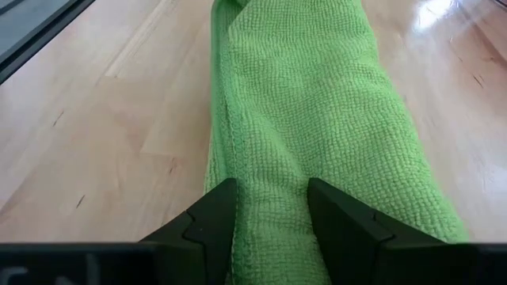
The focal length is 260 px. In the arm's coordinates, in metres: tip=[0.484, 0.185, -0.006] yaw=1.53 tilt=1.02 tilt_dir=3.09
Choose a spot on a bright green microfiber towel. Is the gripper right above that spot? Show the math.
Bright green microfiber towel: pixel (312, 121)
Where the gripper would land: (276, 187)
Gap right in the picture ≈ 0.018 m
Gap up in the picture ≈ 0.030 m
Picture right, in the arm's axes = (cos(yaw), sin(yaw)) = (cos(1.53), sin(1.53)) = (0.041, 0.999)
Picture up, in the arm's axes = (-sin(yaw), cos(yaw)) = (-0.999, 0.041)
Move = gap right * picture right + gap up * picture up = 0.018 * (0.041, 0.999) + 0.030 * (-0.999, 0.041) = (-0.029, 0.019) m
Target = tip + move = (0.484, 0.185) + (-0.029, 0.019) = (0.455, 0.204) m
Distance to move = sqrt((-0.029)^2 + 0.019^2) = 0.035 m
Lined up (within 0.02 m)? 0.035 >= 0.02, so no
